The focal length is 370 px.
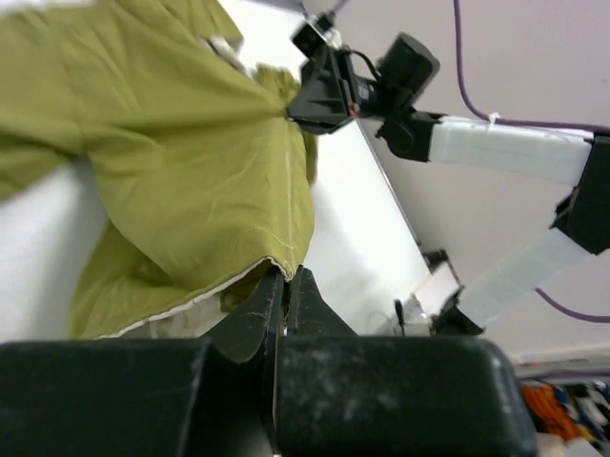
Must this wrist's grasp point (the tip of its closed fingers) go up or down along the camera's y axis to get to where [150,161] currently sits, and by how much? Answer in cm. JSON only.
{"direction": "up", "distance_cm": 9.6}

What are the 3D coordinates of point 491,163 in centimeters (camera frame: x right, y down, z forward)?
(23.4, -8.4, 47.5)

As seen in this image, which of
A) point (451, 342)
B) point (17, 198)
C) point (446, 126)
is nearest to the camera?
point (451, 342)

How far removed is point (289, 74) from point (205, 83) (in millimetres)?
262

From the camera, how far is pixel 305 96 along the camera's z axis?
445mm

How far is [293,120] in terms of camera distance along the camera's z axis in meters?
0.442

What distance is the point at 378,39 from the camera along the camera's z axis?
2.831 feet

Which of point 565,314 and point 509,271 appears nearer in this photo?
point 509,271

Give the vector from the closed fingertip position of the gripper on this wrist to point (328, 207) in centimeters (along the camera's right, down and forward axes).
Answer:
(4.4, -6.0, 55.1)

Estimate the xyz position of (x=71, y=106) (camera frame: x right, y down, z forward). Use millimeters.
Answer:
(-261, -136, 408)

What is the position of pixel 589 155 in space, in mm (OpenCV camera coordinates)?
(310, -81, 408)

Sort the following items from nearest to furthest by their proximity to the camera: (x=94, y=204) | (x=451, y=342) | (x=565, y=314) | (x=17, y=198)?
(x=451, y=342) < (x=17, y=198) < (x=94, y=204) < (x=565, y=314)

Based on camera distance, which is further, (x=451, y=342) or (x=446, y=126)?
(x=446, y=126)

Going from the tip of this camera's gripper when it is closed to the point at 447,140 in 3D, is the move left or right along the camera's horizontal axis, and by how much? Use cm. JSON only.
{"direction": "right", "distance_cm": 18.9}

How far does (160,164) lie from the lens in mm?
425

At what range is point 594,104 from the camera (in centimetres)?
66.5

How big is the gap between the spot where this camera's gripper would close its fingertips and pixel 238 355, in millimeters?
85

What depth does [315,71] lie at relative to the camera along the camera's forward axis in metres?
0.463

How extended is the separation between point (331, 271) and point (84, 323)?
0.387m

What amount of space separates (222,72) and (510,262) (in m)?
0.466

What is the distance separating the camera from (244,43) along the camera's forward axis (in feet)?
2.289

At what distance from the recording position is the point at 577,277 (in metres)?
0.762

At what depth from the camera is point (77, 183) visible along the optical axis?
414 millimetres

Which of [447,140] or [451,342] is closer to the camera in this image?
[451,342]

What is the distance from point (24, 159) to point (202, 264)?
0.217 metres

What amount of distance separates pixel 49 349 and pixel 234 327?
0.177 ft

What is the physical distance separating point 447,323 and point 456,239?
34.7 centimetres
